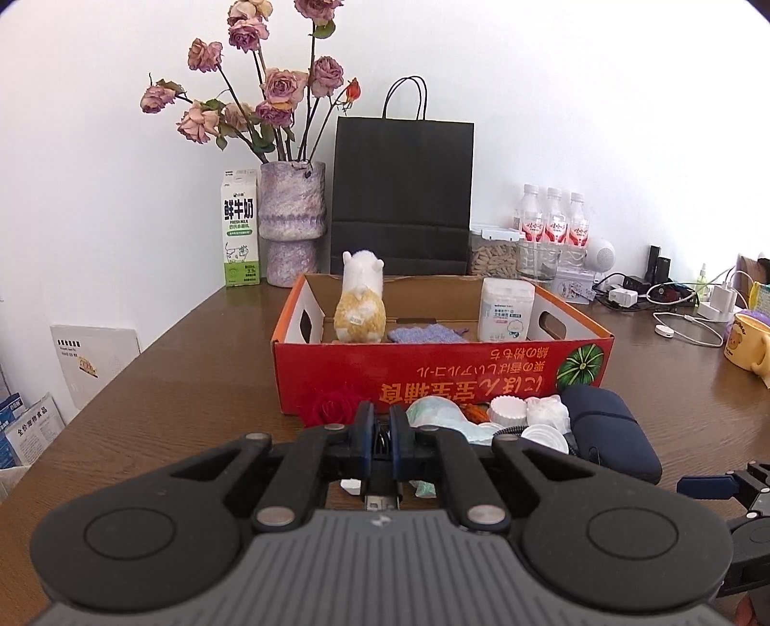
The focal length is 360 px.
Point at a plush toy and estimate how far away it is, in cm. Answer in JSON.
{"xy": [361, 307], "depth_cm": 36.3}
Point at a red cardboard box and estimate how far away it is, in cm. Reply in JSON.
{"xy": [433, 381], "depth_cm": 29.9}
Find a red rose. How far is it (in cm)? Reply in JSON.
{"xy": [332, 408], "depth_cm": 26.6}
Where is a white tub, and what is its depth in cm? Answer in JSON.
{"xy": [504, 311], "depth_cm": 42.4}
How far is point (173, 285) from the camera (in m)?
0.774
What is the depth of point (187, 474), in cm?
7.1
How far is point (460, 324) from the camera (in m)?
0.514
